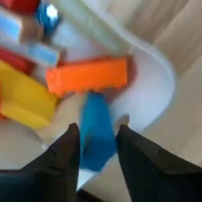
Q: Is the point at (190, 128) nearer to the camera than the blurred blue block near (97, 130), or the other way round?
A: That's the blurred blue block near (97, 130).
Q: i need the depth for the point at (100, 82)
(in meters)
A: Roughly 0.149 m.
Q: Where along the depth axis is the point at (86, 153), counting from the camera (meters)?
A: Its depth is about 0.099 m.
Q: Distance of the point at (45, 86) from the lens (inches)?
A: Somewhere near 6.4 in.
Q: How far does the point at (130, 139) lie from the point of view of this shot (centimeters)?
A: It's roughly 8.6 cm from the lens.
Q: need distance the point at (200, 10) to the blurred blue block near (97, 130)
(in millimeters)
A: Just about 139 mm.
